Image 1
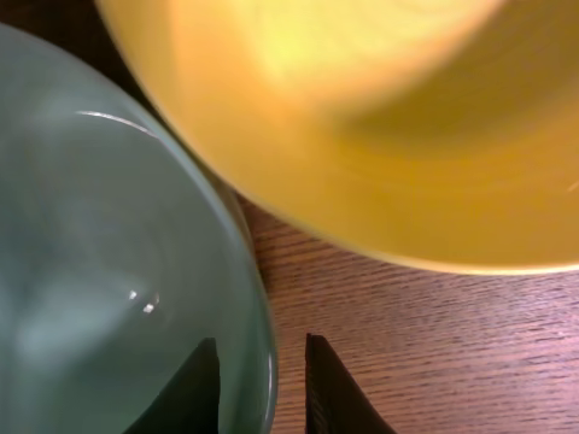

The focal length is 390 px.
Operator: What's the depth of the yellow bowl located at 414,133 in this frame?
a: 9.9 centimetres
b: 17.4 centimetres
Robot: a
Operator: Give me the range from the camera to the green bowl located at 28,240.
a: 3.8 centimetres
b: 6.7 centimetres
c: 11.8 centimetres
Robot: c
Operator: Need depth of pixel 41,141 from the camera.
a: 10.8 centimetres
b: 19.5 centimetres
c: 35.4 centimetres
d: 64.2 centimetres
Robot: a
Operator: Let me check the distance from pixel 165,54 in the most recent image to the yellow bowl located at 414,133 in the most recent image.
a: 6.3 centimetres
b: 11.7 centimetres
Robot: a
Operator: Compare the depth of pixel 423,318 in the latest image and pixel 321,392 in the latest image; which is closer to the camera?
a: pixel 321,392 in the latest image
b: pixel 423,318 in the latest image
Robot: a
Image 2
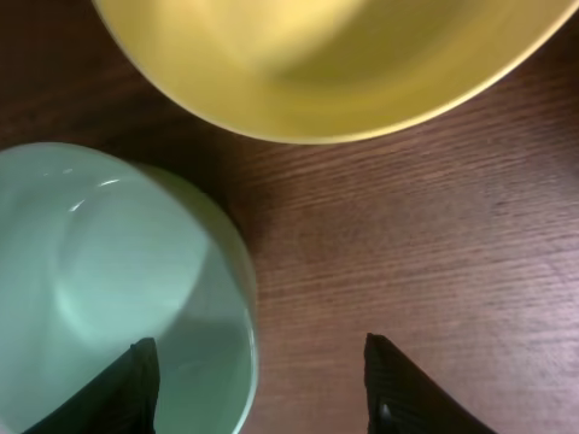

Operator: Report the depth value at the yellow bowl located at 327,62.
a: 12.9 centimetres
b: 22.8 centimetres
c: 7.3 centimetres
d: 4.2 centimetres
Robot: a
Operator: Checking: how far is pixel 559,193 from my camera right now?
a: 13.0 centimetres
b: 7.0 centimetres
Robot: a
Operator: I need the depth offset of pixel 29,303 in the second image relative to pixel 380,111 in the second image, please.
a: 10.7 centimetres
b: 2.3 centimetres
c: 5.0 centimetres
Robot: c
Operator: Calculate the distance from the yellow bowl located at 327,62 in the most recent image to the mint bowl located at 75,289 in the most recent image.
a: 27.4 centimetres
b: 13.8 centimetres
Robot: b
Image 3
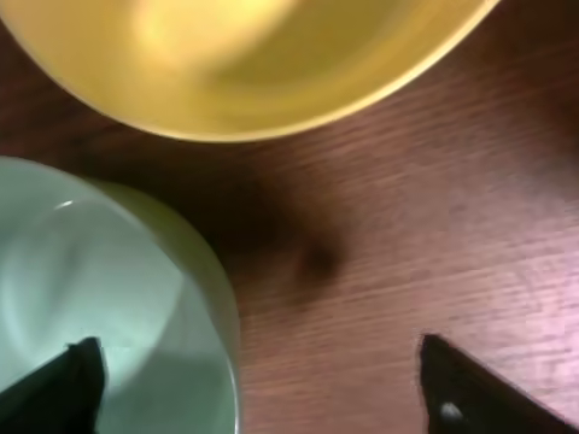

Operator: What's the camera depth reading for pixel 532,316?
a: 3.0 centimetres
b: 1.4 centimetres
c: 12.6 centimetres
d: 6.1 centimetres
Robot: c
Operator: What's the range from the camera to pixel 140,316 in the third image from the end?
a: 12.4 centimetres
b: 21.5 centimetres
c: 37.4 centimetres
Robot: a
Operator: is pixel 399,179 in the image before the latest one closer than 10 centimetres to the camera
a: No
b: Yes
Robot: a
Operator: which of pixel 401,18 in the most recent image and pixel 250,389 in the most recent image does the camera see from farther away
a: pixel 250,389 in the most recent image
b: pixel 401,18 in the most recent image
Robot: a
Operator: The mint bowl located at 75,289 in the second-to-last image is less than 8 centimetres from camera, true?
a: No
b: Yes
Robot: a
